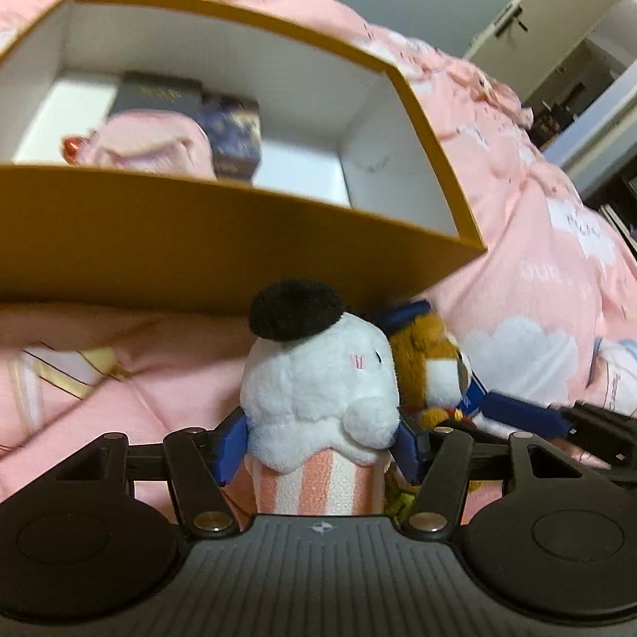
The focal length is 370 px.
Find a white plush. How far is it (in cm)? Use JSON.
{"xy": [321, 392], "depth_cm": 12.7}
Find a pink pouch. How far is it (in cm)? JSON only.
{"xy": [136, 140], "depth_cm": 17.8}
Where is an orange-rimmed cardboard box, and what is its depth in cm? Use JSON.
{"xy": [321, 96], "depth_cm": 30.1}
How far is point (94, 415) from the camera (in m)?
0.163
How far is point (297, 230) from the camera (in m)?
0.162
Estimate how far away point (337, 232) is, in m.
0.168
